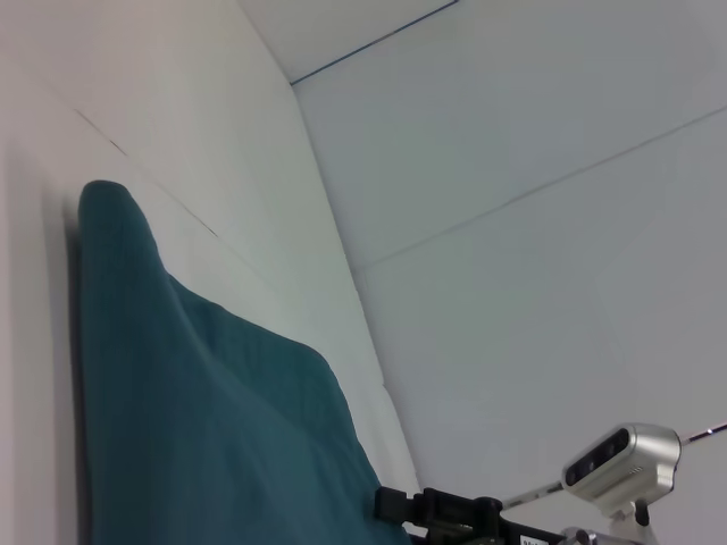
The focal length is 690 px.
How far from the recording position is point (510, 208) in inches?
37.73

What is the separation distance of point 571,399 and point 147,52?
1.991ft

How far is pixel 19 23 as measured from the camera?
1.230 feet

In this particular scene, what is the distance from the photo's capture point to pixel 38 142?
34.3 cm

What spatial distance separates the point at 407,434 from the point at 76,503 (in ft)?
2.171

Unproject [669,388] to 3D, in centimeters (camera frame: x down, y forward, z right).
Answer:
(13.0, 81.0, 36.3)

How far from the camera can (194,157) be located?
21.96 inches

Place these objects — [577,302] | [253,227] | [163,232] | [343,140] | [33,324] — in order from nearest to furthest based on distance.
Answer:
[33,324] < [163,232] < [253,227] < [577,302] < [343,140]

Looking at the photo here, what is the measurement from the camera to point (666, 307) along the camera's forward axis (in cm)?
84.8

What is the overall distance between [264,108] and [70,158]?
53.0 centimetres

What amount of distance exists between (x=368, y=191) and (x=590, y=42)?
386 millimetres

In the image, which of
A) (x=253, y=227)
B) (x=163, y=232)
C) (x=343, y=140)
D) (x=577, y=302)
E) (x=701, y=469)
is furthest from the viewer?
(x=343, y=140)

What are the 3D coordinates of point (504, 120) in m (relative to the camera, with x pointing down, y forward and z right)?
(-0.228, 1.011, 0.216)

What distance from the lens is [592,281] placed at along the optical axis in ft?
2.904

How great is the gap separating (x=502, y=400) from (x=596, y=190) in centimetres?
31.1

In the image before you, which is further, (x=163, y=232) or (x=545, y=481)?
(x=545, y=481)

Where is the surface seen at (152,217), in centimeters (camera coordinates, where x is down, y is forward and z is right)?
(-3.7, 43.4, -12.7)

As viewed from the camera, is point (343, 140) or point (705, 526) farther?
point (343, 140)

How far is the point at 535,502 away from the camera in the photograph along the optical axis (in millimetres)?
800

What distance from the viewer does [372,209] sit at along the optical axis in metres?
1.031

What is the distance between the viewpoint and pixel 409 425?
2.928 ft

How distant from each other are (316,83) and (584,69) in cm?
41.6

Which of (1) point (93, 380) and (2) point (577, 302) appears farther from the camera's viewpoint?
(2) point (577, 302)
